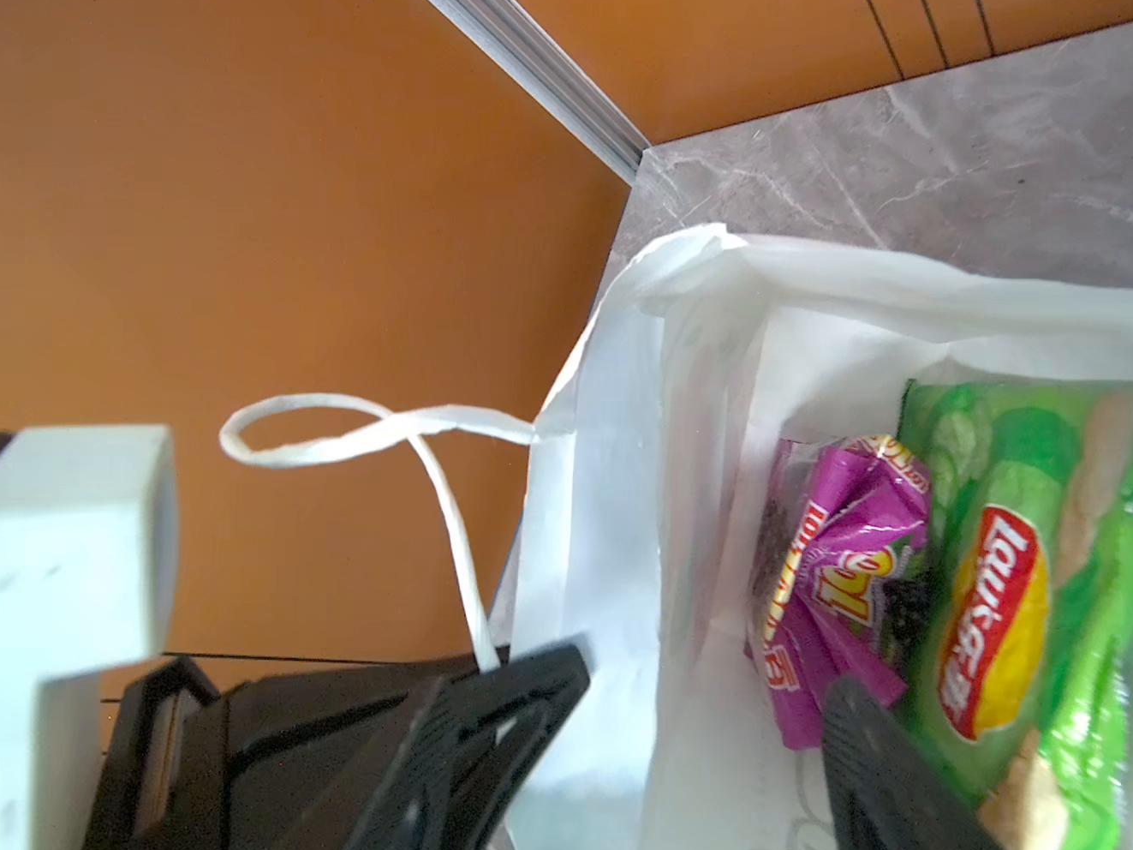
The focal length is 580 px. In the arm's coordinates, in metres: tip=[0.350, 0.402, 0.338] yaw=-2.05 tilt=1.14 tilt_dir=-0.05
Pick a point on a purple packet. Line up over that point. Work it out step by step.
Purple packet: at (829, 556)
Going straight down, the gripper lands at: (955, 709)
Error right in the image ≈ -0.037 m
Error up in the image ≈ 0.058 m
Image right, in the arm's axes = (cos(yaw), sin(yaw)) = (cos(-2.05), sin(-2.05)) = (-0.461, -0.887)
Image up, in the arm's axes = (-sin(yaw), cos(yaw)) = (0.887, -0.461)
Move = error right × image right + error up × image up = -0.037 × (-0.461, -0.887) + 0.058 × (0.887, -0.461) = (0.069, 0.006) m
Goal = tip + move = (0.350, 0.402) + (0.069, 0.006) = (0.419, 0.408) m
Distance to move = √(0.069² + 0.006²) = 0.069 m
Lined up before the move (within 0.02 m)? 0.069 ≥ 0.02, so no
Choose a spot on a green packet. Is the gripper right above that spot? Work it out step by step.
Green packet: at (1063, 470)
Going straight down, the gripper lands at: (955, 709)
Error right in the image ≈ 0.058 m
Error up in the image ≈ 0.068 m
Image right, in the arm's axes = (cos(yaw), sin(yaw)) = (cos(-2.05), sin(-2.05)) = (-0.461, -0.887)
Image up, in the arm's axes = (-sin(yaw), cos(yaw)) = (0.887, -0.461)
Move = error right × image right + error up × image up = 0.058 × (-0.461, -0.887) + 0.068 × (0.887, -0.461) = (0.034, -0.083) m
Goal = tip + move = (0.350, 0.402) + (0.034, -0.083) = (0.384, 0.319) m
Distance to move = √(0.034² + (-0.083)²) = 0.090 m
Lined up (within 0.02 m)? 0.090 ≥ 0.02, so no
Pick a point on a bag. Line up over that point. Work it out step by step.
Bag: at (641, 531)
Going straight down, the gripper lands at: (955, 709)
Error right in the image ≈ -0.038 m
Error up in the image ≈ 0.043 m
Image right, in the arm's axes = (cos(yaw), sin(yaw)) = (cos(-2.05), sin(-2.05)) = (-0.461, -0.887)
Image up, in the arm's axes = (-sin(yaw), cos(yaw)) = (0.887, -0.461)
Move = error right × image right + error up × image up = -0.038 × (-0.461, -0.887) + 0.043 × (0.887, -0.461) = (0.056, 0.014) m
Goal = tip + move = (0.350, 0.402) + (0.056, 0.014) = (0.406, 0.416) m
Distance to move = √(0.056² + 0.014²) = 0.058 m
Lined up before the move (within 0.02 m)? 0.058 ≥ 0.02, so no
